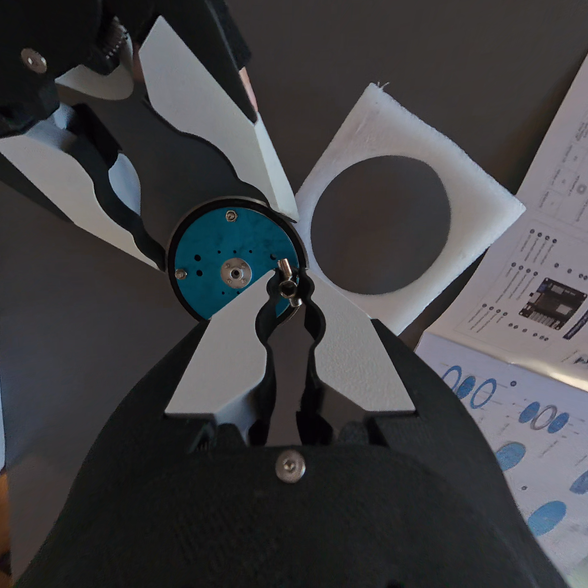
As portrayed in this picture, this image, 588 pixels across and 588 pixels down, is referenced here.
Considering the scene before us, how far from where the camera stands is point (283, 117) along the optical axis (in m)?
0.16

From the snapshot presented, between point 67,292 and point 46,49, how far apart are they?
0.17 meters

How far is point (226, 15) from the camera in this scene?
0.311 ft

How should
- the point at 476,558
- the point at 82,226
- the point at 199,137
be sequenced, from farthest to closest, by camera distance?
the point at 82,226, the point at 199,137, the point at 476,558

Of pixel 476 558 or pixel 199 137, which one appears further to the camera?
pixel 199 137

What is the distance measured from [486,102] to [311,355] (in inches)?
7.74

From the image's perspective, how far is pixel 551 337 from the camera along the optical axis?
0.19 m

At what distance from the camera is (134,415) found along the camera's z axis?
0.208ft

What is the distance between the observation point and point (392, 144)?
0.15 m

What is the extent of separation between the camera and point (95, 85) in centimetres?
10.8

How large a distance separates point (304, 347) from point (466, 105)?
0.649 feet

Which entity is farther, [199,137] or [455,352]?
[455,352]

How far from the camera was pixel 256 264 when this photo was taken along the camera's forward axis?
159 mm

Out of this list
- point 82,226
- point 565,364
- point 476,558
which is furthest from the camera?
point 565,364

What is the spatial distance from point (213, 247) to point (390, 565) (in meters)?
0.15

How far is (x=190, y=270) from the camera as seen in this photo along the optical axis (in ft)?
0.53

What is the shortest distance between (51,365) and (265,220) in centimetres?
22.3

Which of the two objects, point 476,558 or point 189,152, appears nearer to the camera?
point 476,558

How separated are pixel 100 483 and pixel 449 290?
0.21 meters

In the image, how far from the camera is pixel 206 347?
0.275 feet

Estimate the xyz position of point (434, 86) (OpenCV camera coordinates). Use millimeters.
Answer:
(87, -129, 154)

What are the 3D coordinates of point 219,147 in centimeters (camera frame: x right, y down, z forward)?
(-3.3, -6.5, 11.0)

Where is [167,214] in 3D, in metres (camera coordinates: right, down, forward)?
(-0.090, -0.056, 0.176)
